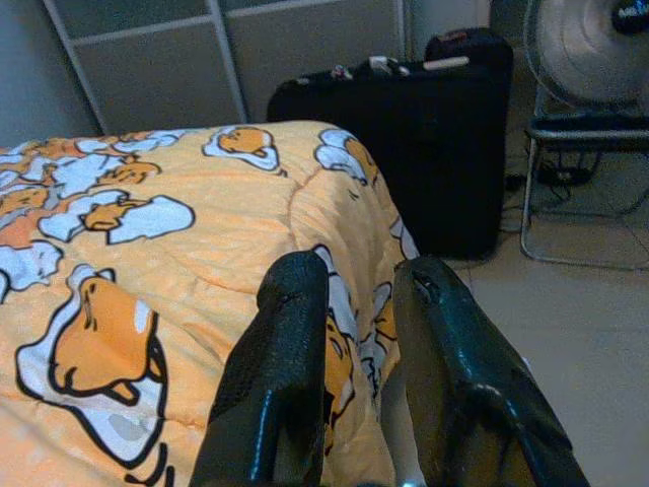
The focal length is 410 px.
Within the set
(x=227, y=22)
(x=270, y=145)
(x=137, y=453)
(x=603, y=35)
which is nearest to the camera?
(x=137, y=453)

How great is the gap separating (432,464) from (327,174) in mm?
642

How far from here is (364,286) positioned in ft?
1.88

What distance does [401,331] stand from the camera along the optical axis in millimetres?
94

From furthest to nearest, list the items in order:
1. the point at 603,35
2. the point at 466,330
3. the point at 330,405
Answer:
the point at 603,35 → the point at 330,405 → the point at 466,330

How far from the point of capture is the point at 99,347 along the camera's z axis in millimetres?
341

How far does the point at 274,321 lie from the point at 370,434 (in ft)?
1.40

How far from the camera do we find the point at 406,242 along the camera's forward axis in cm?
89.9

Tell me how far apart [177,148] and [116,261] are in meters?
0.46

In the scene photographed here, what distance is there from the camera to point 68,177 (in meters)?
0.78

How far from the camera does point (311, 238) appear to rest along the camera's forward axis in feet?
1.73

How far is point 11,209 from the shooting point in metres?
0.68

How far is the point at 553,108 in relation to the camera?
115.8 centimetres

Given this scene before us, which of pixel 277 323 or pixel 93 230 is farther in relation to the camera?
pixel 93 230

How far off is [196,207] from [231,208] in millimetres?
54

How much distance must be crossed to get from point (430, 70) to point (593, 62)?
39.6cm

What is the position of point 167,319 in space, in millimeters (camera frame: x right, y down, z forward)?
(-141, 65, 363)

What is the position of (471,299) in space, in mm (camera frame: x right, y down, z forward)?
(27, 10, 79)

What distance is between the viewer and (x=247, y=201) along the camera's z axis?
0.60 metres

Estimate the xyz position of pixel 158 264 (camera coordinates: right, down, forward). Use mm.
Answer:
(-168, 19, 409)

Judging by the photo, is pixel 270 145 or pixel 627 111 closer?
pixel 270 145

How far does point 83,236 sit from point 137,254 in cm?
16.7
